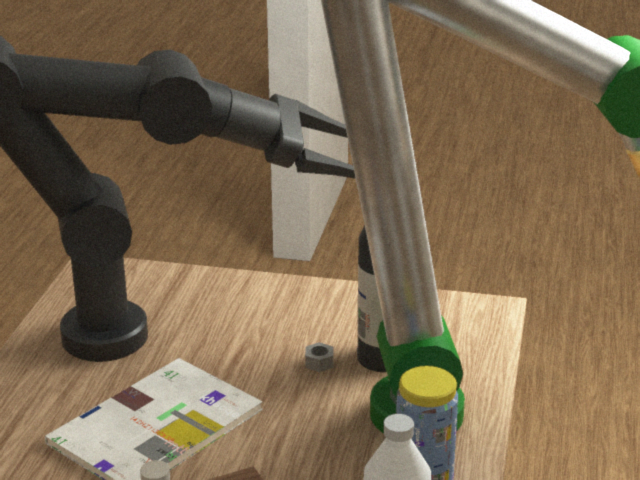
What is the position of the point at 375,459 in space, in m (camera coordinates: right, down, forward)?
(0.057, 0.225, 1.329)

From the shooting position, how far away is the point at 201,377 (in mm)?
1733

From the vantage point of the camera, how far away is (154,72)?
1638 millimetres

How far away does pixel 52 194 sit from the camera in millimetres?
1682

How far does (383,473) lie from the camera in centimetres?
131.7

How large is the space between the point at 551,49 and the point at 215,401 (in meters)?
0.623

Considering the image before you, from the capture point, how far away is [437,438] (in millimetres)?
1480

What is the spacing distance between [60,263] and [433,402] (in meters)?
2.181

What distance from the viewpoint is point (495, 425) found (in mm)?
1658

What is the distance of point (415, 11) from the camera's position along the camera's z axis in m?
1.405

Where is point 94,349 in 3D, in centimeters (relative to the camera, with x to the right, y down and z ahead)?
(-30.8, 15.0, 177.6)

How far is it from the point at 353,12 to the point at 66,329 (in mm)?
682

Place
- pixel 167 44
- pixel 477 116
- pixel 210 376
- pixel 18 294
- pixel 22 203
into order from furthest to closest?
pixel 167 44, pixel 477 116, pixel 22 203, pixel 18 294, pixel 210 376

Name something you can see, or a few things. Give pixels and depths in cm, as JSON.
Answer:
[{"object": "nut", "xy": [319, 357], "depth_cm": 176.0}, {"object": "jar", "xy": [431, 416], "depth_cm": 146.4}]

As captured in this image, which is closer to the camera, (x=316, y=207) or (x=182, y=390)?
(x=182, y=390)

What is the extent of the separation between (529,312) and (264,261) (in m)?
0.723

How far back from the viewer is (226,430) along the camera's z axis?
1646 mm

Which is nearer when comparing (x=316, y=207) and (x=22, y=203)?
(x=316, y=207)
